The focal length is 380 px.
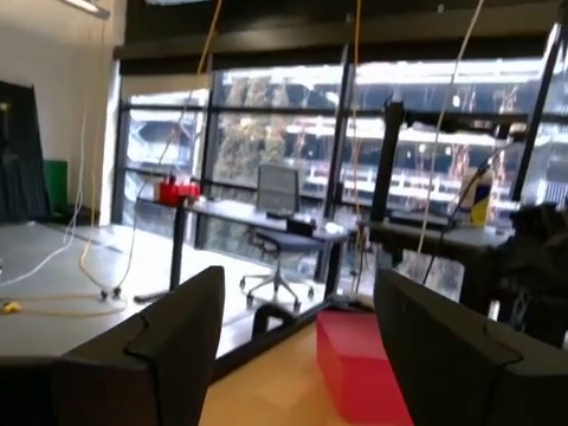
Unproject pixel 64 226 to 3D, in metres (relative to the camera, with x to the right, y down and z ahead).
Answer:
(-2.734, 0.168, 4.589)

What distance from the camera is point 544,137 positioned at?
9.301ft

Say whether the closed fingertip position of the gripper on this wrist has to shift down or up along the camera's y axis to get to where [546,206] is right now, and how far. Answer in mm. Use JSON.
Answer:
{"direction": "up", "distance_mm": 29}

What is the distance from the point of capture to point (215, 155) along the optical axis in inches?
172.22

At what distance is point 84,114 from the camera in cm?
471.9

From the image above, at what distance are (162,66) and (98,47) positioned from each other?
0.950 meters

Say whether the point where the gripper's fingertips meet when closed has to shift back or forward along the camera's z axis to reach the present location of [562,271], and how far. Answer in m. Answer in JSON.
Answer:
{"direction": "forward", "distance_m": 0.363}

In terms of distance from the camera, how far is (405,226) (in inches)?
46.74

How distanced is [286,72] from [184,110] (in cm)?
131.6

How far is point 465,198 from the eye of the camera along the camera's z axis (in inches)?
60.85

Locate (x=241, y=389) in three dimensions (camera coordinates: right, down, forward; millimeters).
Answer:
(-55, 228, 487)

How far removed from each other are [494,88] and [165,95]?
3472mm

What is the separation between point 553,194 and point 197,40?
11.947 ft

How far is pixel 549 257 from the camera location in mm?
480

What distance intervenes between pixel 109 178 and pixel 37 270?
2.036 m

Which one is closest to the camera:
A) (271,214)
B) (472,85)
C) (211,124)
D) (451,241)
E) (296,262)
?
(451,241)

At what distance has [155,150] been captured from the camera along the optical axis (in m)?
4.718

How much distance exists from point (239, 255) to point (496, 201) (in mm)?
2893

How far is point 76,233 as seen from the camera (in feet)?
14.271

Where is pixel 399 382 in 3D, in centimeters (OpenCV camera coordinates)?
(2.7, 4.0, 9.1)

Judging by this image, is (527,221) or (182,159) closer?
(527,221)

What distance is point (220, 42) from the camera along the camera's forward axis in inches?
159.58

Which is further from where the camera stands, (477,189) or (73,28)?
(73,28)

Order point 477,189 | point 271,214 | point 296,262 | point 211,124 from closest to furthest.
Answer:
point 477,189
point 271,214
point 296,262
point 211,124

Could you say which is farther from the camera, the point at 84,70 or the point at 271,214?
the point at 84,70

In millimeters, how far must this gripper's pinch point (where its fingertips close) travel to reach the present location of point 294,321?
590

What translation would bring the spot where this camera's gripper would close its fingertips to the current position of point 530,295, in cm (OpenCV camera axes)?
(38.1, 10.9, 50.7)
